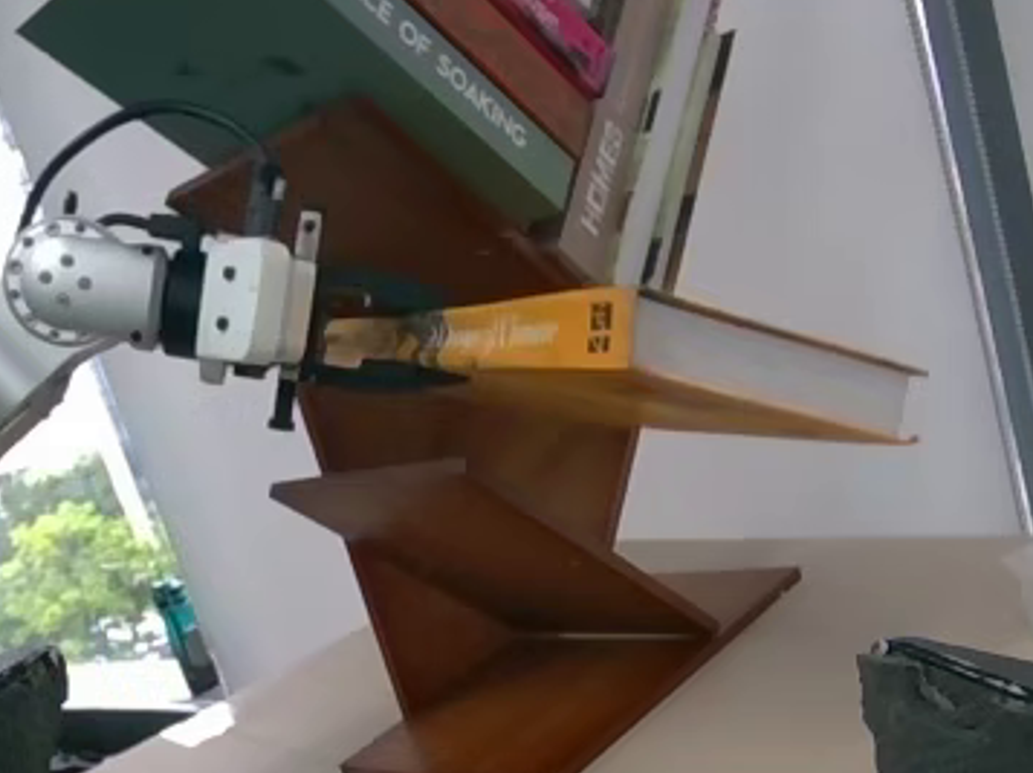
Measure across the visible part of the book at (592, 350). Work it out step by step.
True size: about 21.6 cm
Edges: (359, 317), (909, 396)
Apparent size = sqrt((909 - 359)^2 + (396 - 317)^2) = 556 px
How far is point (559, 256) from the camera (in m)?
0.58
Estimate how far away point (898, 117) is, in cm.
84.2
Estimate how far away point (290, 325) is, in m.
0.45
